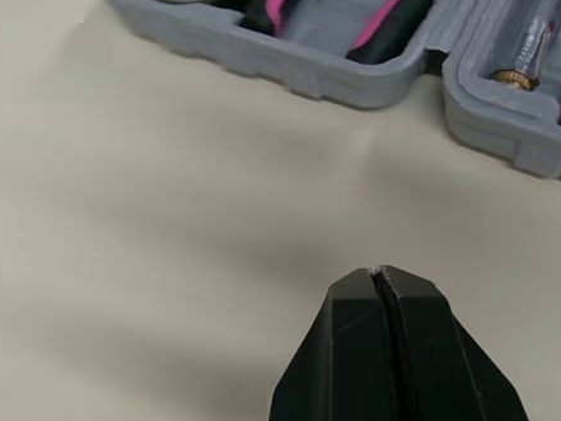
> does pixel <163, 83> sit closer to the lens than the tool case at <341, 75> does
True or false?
false
